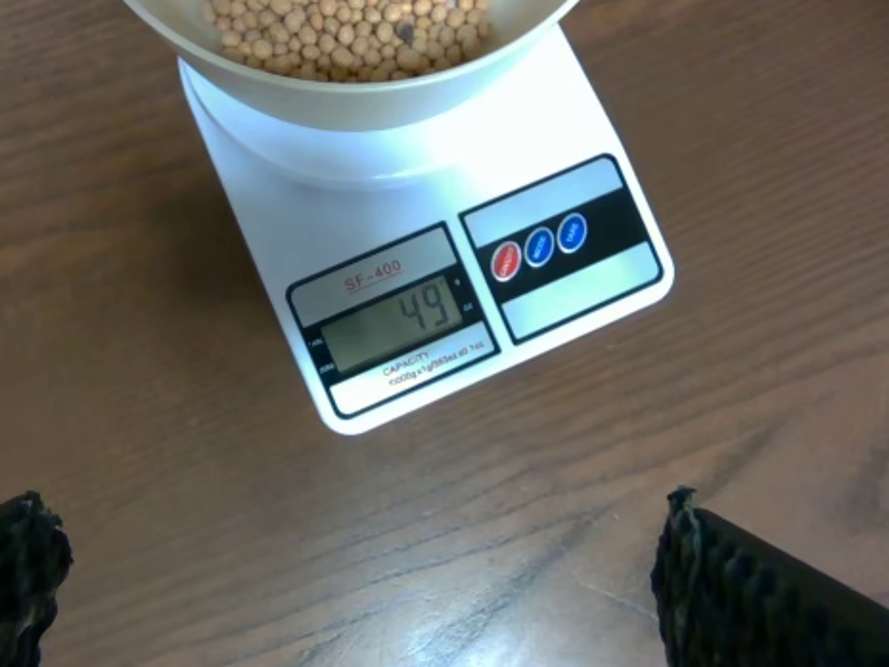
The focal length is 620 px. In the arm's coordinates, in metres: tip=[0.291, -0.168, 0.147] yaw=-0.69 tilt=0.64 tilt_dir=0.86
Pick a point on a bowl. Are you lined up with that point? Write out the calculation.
Bowl: at (374, 112)
Spot straight below the gripper: (356, 480)
Error right in the picture ~ 0.004 m
Error up in the picture ~ 0.110 m
Picture right, in the arm's axes = (cos(yaw), sin(yaw)) = (cos(-0.69), sin(-0.69)) = (0.771, -0.637)
Picture up, in the arm's axes = (-sin(yaw), cos(yaw)) = (0.637, 0.771)
Move = error right * picture right + error up * picture up = 0.004 * (0.771, -0.637) + 0.110 * (0.637, 0.771) = (0.073, 0.082) m
Target = tip + move = (0.291, -0.168) + (0.073, 0.082) = (0.364, -0.086) m
Distance to move = sqrt(0.073**2 + 0.082**2) = 0.110 m
Lined up (within 0.02 m)? 0.110 >= 0.02, so no
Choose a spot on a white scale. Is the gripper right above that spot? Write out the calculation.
White scale: at (456, 238)
Spot straight below the gripper: (356, 480)
Error right in the picture ~ 0.039 m
Error up in the picture ~ 0.093 m
Picture right, in the arm's axes = (cos(yaw), sin(yaw)) = (cos(-0.69), sin(-0.69)) = (0.771, -0.637)
Picture up, in the arm's axes = (-sin(yaw), cos(yaw)) = (0.637, 0.771)
Move = error right * picture right + error up * picture up = 0.039 * (0.771, -0.637) + 0.093 * (0.637, 0.771) = (0.089, 0.047) m
Target = tip + move = (0.291, -0.168) + (0.089, 0.047) = (0.380, -0.121) m
Distance to move = sqrt(0.089**2 + 0.047**2) = 0.101 m
Lined up (within 0.02 m)? 0.101 >= 0.02, so no
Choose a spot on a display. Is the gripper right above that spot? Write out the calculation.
Display: at (409, 315)
Spot straight below the gripper: (356, 480)
Error right in the picture ~ 0.020 m
Error up in the picture ~ 0.063 m
Picture right, in the arm's axes = (cos(yaw), sin(yaw)) = (cos(-0.69), sin(-0.69)) = (0.771, -0.637)
Picture up, in the arm's axes = (-sin(yaw), cos(yaw)) = (0.637, 0.771)
Move = error right * picture right + error up * picture up = 0.020 * (0.771, -0.637) + 0.063 * (0.637, 0.771) = (0.056, 0.036) m
Target = tip + move = (0.291, -0.168) + (0.056, 0.036) = (0.347, -0.132) m
Distance to move = sqrt(0.056**2 + 0.036**2) = 0.067 m
Lined up (within 0.02 m)? 0.067 >= 0.02, so no
